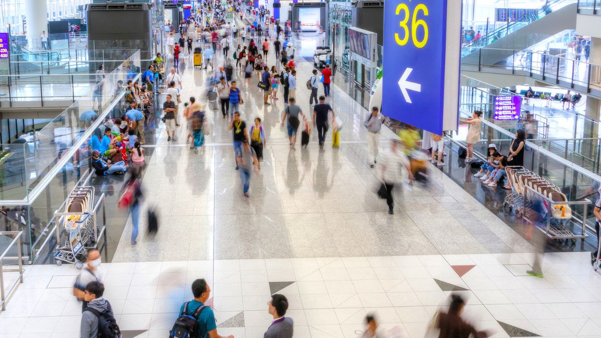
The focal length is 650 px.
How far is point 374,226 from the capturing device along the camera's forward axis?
11.6 metres

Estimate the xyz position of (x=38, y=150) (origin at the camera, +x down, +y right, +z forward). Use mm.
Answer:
(-317, -4550, 10887)

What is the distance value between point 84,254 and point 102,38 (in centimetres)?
2679

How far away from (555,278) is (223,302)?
4618 mm

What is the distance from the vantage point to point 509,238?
1110 centimetres

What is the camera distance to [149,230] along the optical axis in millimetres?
10875

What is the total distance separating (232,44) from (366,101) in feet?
87.3

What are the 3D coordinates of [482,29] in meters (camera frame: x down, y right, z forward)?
(-8.23, 10.61, 39.06)

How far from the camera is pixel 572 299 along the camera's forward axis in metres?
8.78

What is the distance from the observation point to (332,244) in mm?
10672

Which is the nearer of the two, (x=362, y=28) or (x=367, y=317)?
(x=367, y=317)

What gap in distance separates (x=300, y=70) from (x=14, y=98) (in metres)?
18.2

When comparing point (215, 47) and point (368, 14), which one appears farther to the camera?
point (215, 47)

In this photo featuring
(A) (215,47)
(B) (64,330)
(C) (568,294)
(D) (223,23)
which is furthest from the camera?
(D) (223,23)

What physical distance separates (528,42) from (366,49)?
7723 mm

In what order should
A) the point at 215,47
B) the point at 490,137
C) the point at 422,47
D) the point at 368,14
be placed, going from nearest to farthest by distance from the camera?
the point at 422,47, the point at 490,137, the point at 368,14, the point at 215,47

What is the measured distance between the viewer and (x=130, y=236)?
1082 centimetres

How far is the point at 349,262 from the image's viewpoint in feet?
32.5

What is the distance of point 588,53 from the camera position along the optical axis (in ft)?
116

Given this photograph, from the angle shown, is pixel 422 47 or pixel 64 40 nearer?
pixel 422 47

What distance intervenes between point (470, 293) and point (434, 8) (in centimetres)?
557

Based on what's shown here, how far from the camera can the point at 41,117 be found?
69.3ft

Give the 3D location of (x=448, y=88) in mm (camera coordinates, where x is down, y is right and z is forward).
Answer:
(-520, 941, 4253)
